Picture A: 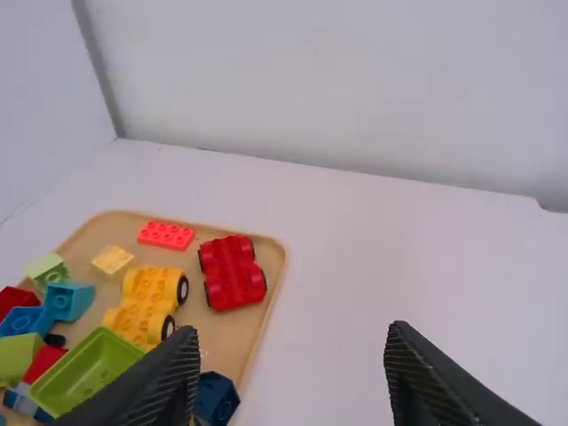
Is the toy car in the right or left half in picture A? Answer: left
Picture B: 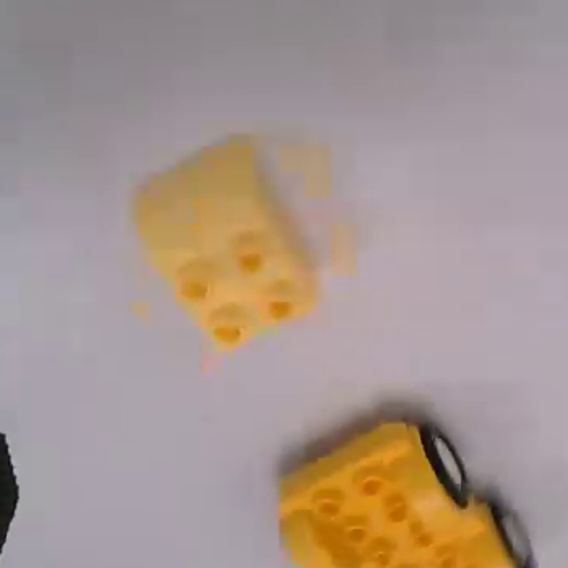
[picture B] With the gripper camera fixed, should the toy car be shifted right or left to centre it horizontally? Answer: left
